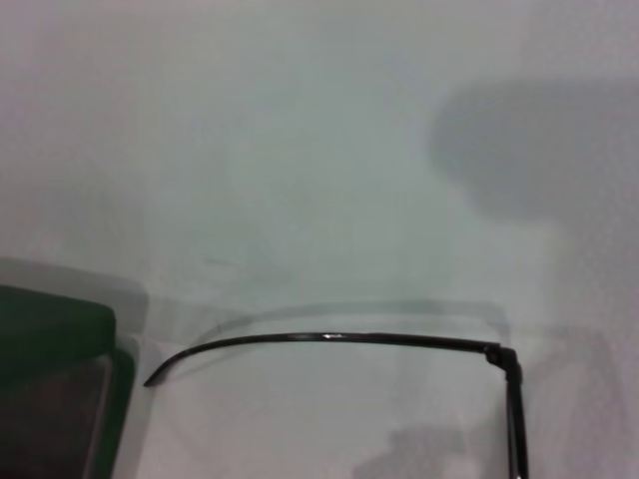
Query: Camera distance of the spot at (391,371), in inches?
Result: 9.4
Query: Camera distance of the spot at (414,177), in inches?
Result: 10.0
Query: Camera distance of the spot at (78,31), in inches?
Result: 12.3
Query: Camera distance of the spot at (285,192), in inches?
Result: 10.5
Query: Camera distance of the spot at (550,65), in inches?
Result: 9.7
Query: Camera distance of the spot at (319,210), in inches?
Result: 10.3
